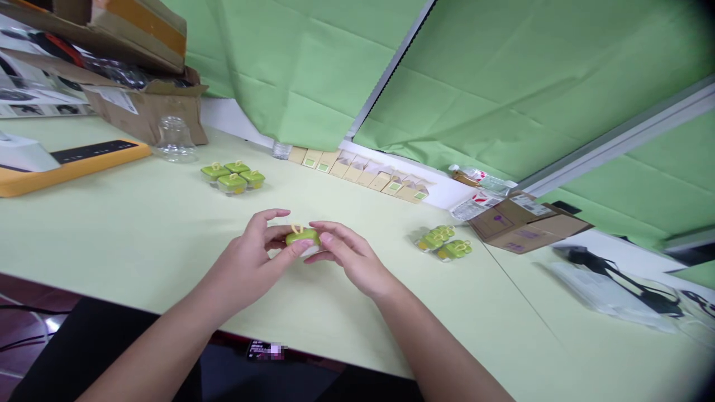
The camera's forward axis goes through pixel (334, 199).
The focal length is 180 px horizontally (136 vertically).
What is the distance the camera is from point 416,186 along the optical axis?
25.38 inches

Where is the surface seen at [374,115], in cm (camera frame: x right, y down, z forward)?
(14.1, -39.2, 62.1)

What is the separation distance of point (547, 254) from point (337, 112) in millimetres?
1041

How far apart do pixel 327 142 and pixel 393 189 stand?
311mm

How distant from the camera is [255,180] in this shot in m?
0.396

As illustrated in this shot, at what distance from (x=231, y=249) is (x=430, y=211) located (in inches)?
26.71

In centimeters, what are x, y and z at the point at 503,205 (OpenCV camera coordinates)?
(58.1, 2.7, 60.5)

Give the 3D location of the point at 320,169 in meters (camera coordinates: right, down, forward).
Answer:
(-0.047, -0.140, 0.625)

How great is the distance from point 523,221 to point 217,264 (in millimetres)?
754

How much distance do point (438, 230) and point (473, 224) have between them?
1.029 ft

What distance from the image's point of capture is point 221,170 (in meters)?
0.369

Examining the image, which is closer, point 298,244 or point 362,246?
point 298,244

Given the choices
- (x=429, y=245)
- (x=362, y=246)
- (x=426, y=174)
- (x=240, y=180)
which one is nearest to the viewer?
(x=362, y=246)

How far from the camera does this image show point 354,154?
23.97 inches

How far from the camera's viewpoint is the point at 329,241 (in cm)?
21.6

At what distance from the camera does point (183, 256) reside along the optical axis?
0.927ft

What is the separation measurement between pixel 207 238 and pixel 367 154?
0.530 meters

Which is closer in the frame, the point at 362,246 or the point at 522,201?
the point at 362,246

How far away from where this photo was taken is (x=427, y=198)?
0.689 meters

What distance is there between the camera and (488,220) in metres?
0.612

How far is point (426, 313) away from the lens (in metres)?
0.206

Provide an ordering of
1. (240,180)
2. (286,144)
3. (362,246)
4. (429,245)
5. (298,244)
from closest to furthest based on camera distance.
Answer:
1. (298,244)
2. (362,246)
3. (240,180)
4. (429,245)
5. (286,144)

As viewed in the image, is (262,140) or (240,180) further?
(262,140)
